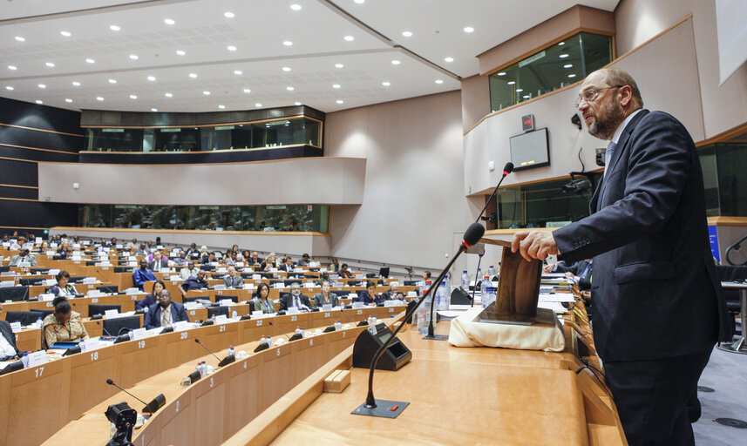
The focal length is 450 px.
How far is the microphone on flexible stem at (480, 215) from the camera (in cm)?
214.8
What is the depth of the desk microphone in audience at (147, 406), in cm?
247.6
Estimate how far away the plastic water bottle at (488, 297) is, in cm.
286.5
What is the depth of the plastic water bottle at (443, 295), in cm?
332.6
